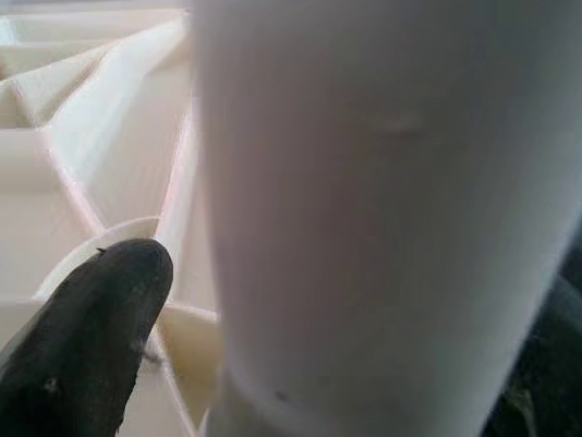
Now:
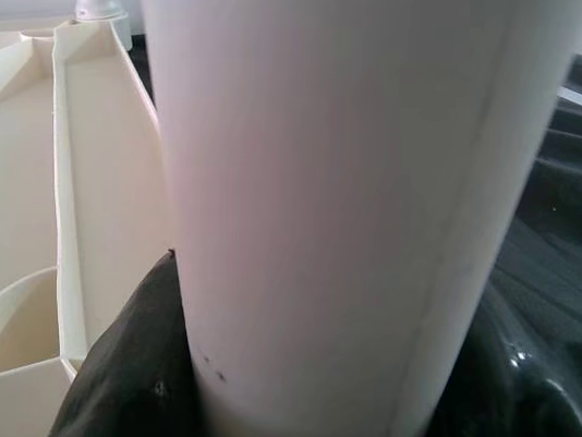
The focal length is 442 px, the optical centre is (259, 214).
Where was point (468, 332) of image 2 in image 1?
on the gripper
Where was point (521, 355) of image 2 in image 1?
moved
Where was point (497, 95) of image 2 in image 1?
out of view
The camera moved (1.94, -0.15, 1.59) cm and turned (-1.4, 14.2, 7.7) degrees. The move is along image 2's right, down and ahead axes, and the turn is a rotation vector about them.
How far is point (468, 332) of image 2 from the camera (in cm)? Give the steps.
In image 1: it moves with the camera, so can't triangulate
Depth ≈ 6.0 cm
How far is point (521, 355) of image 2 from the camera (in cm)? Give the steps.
In image 1: it moved, so can't triangulate
Depth ≈ 5.7 cm
